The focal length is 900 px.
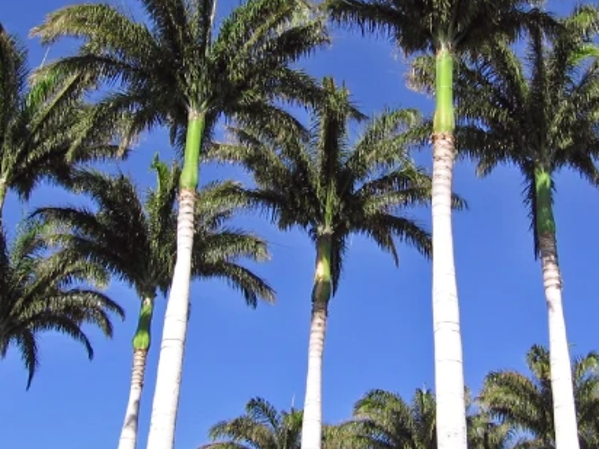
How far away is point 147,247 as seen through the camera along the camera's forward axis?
28.8m

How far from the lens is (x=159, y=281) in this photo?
28.9 m

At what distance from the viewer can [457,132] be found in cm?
2333

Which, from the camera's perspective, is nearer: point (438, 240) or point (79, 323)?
point (438, 240)

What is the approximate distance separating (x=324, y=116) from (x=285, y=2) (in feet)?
14.9

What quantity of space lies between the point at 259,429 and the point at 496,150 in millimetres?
25380

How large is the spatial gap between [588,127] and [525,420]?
64.2 ft

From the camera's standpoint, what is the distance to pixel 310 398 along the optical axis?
2504 cm

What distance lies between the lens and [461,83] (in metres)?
23.0

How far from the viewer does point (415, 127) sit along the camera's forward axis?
24.9 meters

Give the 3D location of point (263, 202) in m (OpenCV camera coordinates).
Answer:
(-1.03, -0.64, 26.55)

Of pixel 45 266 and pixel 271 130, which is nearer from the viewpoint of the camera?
pixel 271 130

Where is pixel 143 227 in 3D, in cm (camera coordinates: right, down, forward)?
(-485, 7, 2876)

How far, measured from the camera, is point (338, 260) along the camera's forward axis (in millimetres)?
26800

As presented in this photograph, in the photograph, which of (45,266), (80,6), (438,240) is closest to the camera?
(438,240)

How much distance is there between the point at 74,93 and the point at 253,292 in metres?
8.79

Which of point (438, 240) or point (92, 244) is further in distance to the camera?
point (92, 244)

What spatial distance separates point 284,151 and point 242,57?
4.73 m

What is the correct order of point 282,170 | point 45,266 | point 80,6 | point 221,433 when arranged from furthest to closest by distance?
point 221,433 > point 45,266 > point 282,170 > point 80,6

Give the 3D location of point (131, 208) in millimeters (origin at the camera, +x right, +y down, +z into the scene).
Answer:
(-5192, -517, 28600)

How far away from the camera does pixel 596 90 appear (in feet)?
73.2

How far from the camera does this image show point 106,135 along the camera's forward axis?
25095mm

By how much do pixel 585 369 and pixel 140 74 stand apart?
2687 cm
